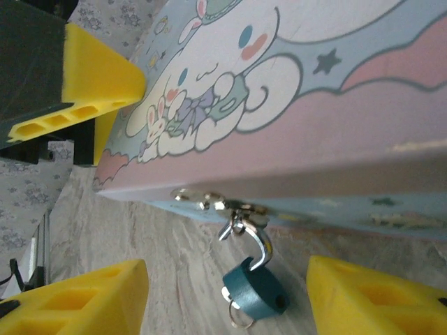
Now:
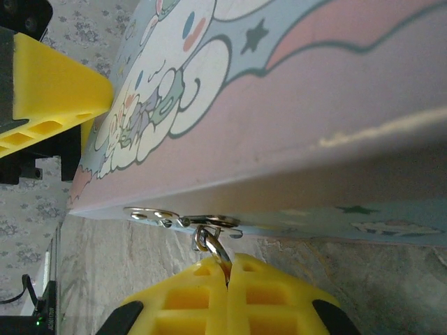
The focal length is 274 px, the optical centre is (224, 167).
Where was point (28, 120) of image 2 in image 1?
[73, 104]
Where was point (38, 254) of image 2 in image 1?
[23, 239]
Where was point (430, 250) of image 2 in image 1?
[431, 244]
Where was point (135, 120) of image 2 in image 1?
[186, 113]
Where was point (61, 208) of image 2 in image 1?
[50, 194]
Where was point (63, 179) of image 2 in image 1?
[75, 163]
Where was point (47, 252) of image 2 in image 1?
[34, 238]
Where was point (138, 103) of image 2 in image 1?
[187, 98]
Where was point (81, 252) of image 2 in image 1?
[74, 239]
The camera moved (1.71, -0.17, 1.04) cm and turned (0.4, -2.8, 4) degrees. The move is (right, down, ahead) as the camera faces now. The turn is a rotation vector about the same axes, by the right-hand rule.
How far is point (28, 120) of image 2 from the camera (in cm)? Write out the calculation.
Same point in image 1: (73, 104)
Lens distortion: small
Corrected for the turn = (73, 104) rotated by (-0.4, 2.8, -4) degrees = (86, 118)
Parallax in x = 86 − 28 = 58 px
Pixels from centre = 86 − 224 = -138 px
Depth = (focal length × move right − pixels from centre × move ahead) / parallax = (274 × 1.71 − (-138) × 1.04) / 58 = (468.54 − (-143.52)) / 58 = 612.06 / 58 = 10.6 cm
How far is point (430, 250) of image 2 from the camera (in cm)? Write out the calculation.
Same point in image 1: (431, 244)
Lens distortion: small
Corrected for the turn = (431, 244) rotated by (-0.4, 2.8, -4) degrees = (459, 233)
Parallax in x = 459 − 430 = 29 px
Pixels from centre = 459 − 224 = 235 px
Depth = (focal length × move right − pixels from centre × move ahead) / parallax = (274 × 1.71 − 235 × 1.04) / 29 = (468.54 − 244.4) / 29 = 224.14 / 29 = 7.7 cm
